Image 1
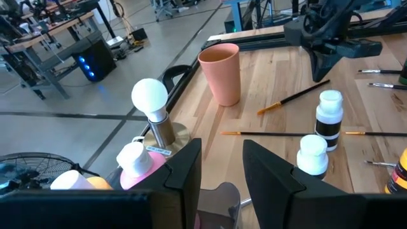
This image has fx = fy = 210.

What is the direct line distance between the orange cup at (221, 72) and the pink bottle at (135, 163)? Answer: 10.8 inches
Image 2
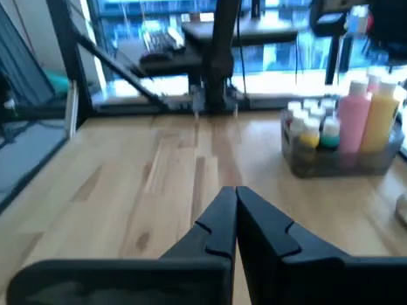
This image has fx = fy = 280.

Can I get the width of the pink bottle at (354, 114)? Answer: 1.8 inches
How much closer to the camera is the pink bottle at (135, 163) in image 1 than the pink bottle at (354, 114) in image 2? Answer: 11.1 inches
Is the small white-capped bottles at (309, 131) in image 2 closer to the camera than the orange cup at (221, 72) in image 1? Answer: no
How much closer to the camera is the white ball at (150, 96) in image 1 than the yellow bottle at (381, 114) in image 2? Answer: 5.6 inches
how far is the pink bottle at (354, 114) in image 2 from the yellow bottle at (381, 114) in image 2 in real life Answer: 1.7 inches
